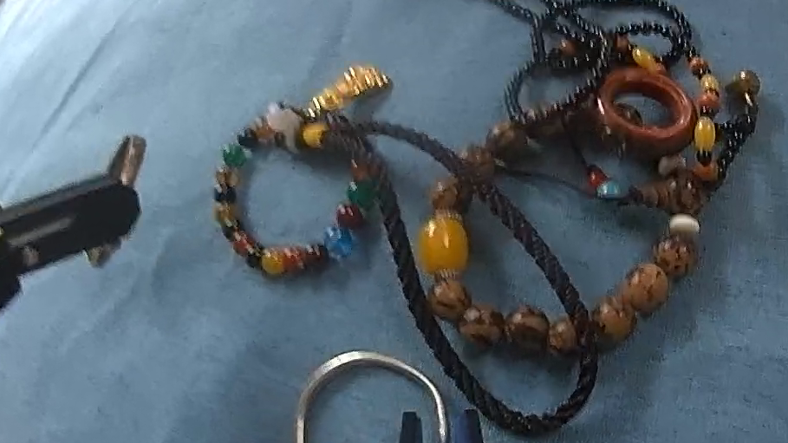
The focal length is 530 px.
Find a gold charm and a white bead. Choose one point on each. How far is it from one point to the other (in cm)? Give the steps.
Gold charm: pixel (359, 81), depth ≈ 17.2 cm
White bead: pixel (283, 120), depth ≈ 16.7 cm
Gap in the image plane ≈ 2.9 cm
Depth gap = 17.2 - 16.7 = 0.5 cm
Straight-line distance = sqrt(gap in the image plane^2 + depth gap^2) = sqrt(2.9^2 + 0.5^2) = 2.9 cm
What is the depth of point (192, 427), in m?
0.16
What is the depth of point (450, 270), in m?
0.14
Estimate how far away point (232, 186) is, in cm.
18.0
